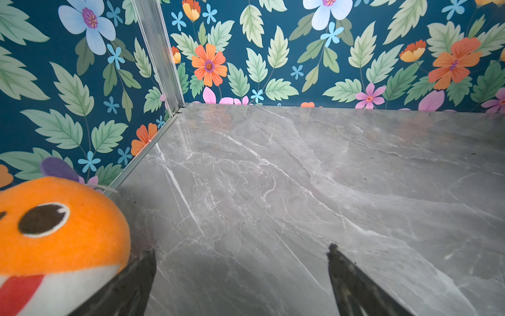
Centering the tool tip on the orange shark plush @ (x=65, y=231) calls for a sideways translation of 11.6 cm left.
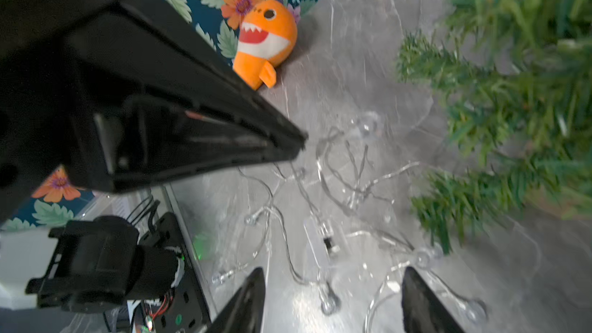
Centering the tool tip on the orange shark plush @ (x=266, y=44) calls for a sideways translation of 11.4 cm left.
